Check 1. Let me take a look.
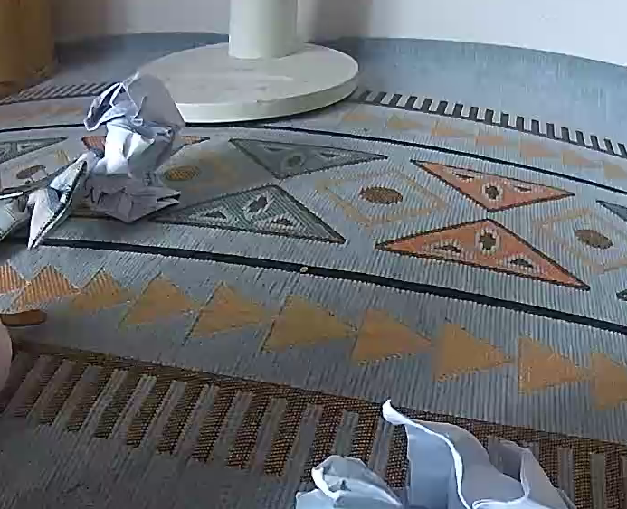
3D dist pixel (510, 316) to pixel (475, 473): 117 millimeters
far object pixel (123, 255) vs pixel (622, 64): pixel (622, 64)
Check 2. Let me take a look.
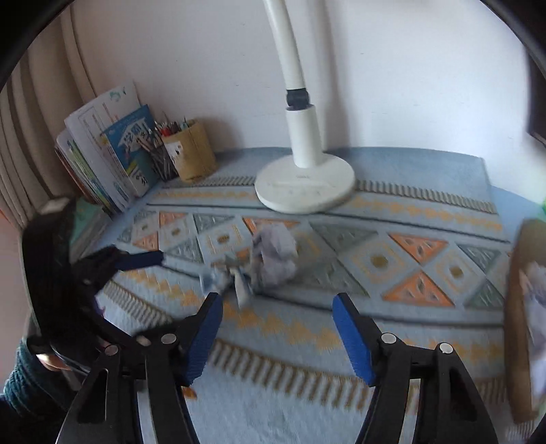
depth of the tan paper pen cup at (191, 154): 381 millimeters
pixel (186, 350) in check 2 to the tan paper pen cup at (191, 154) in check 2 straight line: 408 millimeters
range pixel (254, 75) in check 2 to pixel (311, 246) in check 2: 312 millimeters
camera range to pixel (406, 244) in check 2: 204 millimeters
